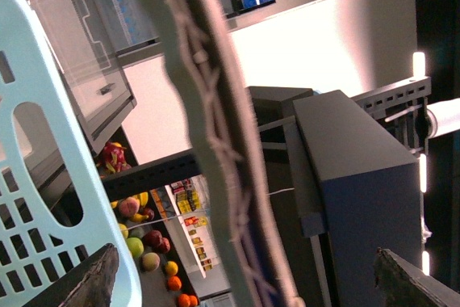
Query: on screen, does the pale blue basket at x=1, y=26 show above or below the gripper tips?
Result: above
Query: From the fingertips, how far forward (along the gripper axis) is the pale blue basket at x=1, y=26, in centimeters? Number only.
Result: 20.5
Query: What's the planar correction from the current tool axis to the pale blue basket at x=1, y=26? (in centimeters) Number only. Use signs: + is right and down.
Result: (-17.9, -5.5)
